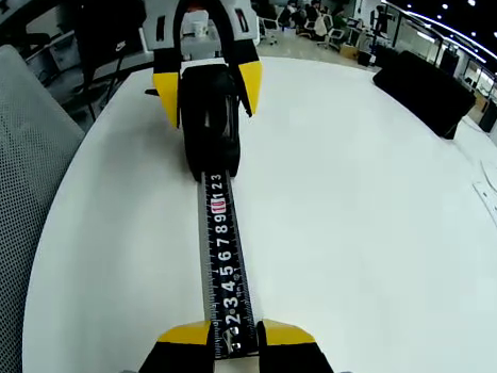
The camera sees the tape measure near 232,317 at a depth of 12 centimetres.
